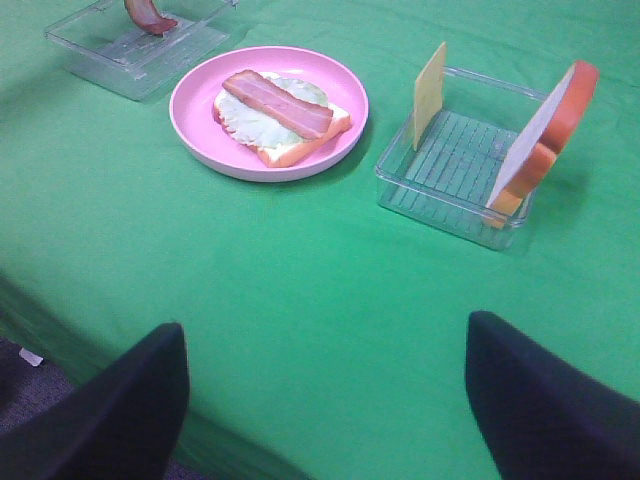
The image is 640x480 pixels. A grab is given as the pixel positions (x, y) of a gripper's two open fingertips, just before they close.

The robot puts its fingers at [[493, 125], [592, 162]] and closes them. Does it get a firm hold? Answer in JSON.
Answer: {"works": true}

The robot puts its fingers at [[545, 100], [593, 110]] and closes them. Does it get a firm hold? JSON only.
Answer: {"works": true}

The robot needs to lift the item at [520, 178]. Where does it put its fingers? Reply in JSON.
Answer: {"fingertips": [[542, 98], [597, 111]]}

